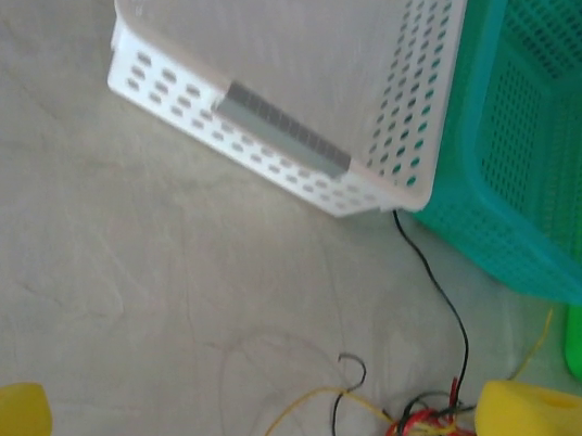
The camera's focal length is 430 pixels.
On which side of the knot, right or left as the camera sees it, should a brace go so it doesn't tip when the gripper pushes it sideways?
right

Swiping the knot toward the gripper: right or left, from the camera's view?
left

